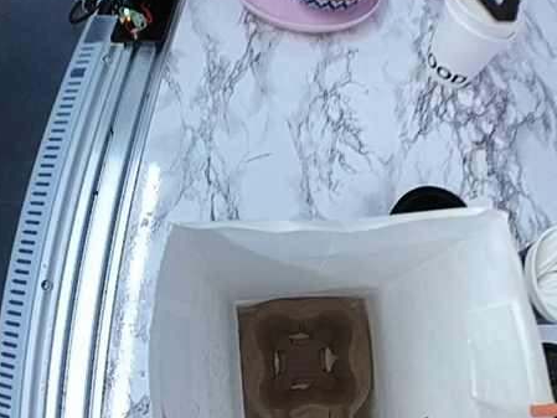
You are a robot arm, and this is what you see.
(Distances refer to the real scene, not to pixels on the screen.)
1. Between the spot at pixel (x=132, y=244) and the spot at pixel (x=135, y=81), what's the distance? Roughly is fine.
196 millimeters
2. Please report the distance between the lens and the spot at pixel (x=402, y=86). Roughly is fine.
485 millimeters
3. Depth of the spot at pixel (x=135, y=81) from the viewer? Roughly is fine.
464 millimeters
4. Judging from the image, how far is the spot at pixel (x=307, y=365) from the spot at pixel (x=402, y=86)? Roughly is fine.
336 millimeters
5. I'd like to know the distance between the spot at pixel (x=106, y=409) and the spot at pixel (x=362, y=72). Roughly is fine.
456 millimeters
